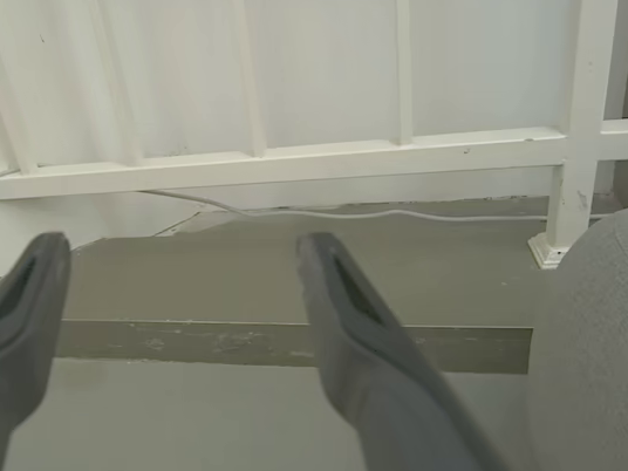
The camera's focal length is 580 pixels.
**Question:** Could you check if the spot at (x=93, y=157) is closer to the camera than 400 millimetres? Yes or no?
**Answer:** no

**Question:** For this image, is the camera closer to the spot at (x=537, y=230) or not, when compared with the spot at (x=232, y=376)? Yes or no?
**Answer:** no

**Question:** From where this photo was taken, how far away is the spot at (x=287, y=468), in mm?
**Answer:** 654 millimetres

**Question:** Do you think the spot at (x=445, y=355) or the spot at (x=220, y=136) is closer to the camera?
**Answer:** the spot at (x=445, y=355)

